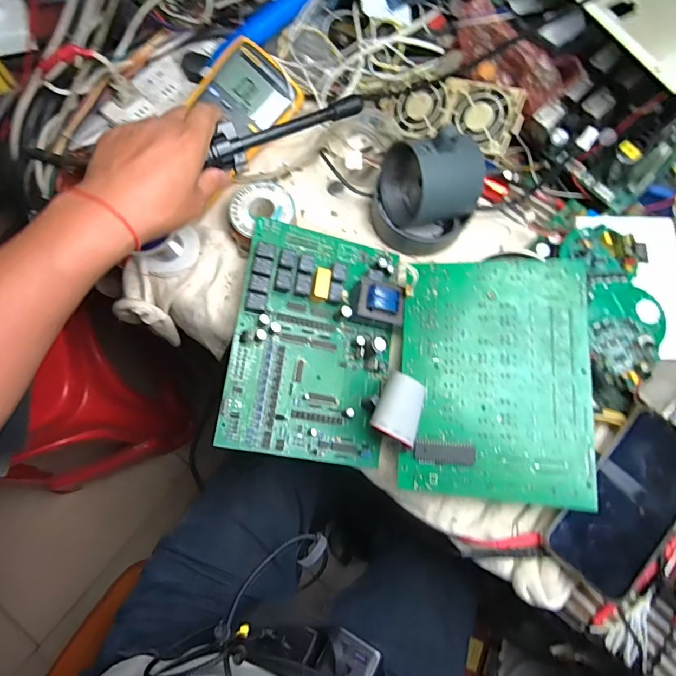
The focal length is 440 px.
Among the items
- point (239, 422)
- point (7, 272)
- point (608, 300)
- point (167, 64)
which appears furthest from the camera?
point (167, 64)

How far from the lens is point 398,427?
14.58 inches

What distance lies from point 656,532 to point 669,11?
1.393 ft

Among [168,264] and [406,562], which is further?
[406,562]

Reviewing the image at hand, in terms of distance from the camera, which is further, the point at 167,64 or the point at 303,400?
the point at 167,64

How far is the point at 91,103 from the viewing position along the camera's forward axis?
487 millimetres

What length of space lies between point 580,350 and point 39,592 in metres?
1.17

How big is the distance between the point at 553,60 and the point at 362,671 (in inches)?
23.49

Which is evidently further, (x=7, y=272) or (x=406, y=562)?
(x=406, y=562)

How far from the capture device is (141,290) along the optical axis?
1.515ft

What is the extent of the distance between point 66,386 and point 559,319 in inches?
25.73

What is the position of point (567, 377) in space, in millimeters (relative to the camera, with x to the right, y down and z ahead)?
(198, 35, 394)

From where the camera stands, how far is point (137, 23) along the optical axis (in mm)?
493

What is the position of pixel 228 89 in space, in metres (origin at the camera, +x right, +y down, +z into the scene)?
(-0.119, -0.263, 0.461)

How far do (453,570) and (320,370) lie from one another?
328 mm

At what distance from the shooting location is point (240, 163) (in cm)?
40.2

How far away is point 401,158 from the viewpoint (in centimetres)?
45.8

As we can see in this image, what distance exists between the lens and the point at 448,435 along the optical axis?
0.40 m

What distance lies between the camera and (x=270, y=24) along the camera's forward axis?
0.50 m

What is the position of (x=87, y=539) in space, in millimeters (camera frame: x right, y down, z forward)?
(-591, 473, 978)

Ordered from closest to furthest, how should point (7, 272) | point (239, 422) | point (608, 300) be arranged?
1. point (7, 272)
2. point (239, 422)
3. point (608, 300)

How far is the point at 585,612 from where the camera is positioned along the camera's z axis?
0.42 m

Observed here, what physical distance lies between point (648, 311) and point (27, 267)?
1.703ft
